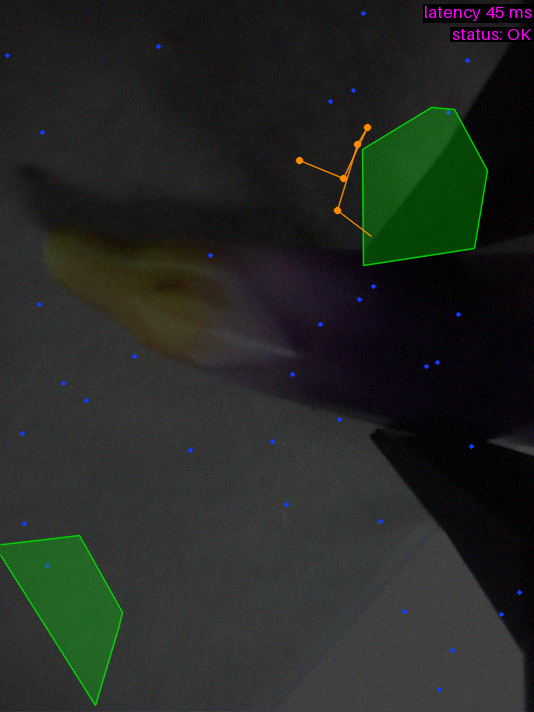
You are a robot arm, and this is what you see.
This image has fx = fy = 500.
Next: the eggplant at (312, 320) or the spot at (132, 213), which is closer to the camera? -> Pretty sure it's the eggplant at (312, 320).
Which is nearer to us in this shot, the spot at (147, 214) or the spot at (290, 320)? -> the spot at (290, 320)
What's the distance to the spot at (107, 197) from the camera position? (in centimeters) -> It's roughly 10.8 cm from the lens.
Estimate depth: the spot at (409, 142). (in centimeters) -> 12.0 cm, roughly.
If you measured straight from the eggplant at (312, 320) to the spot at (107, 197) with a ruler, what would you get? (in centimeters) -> The distance is about 5.4 cm.
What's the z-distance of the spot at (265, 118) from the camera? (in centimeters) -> The spot at (265, 118) sits about 11.0 cm away.
